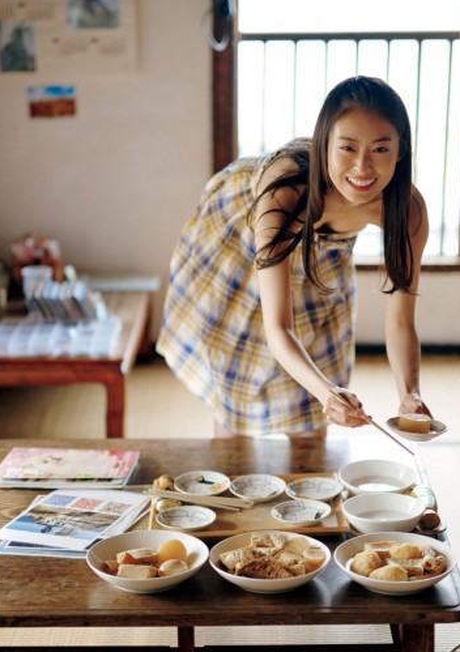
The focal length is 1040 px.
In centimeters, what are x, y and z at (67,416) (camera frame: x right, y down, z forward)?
(-57, 32, 368)

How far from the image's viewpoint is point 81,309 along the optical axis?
3548 mm

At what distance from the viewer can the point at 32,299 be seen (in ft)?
11.8

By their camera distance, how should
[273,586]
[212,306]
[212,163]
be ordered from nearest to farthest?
[273,586] < [212,306] < [212,163]

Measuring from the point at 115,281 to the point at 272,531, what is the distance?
2.38 m

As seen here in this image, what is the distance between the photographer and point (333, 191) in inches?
80.7

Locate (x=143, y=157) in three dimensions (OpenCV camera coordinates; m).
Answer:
(-0.35, -0.68, 4.17)

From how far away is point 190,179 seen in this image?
13.8ft

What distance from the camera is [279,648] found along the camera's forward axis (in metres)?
1.78

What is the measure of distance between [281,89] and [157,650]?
2.99 meters

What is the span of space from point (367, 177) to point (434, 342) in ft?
8.40

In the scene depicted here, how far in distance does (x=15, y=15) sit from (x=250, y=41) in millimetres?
927

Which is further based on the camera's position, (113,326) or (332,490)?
(113,326)

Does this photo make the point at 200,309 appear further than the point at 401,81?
No

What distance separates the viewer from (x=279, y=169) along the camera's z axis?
2.13m

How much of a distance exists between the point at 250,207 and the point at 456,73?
2180 millimetres

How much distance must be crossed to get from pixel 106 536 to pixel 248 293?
2.70ft

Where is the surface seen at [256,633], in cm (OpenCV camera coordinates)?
(6, 67, 229)

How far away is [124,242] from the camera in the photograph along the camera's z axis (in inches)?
168

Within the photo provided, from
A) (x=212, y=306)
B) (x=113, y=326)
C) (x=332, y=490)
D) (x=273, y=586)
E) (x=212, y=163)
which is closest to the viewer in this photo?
(x=273, y=586)

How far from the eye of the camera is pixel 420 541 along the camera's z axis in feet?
5.80

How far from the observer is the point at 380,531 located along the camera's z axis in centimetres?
181
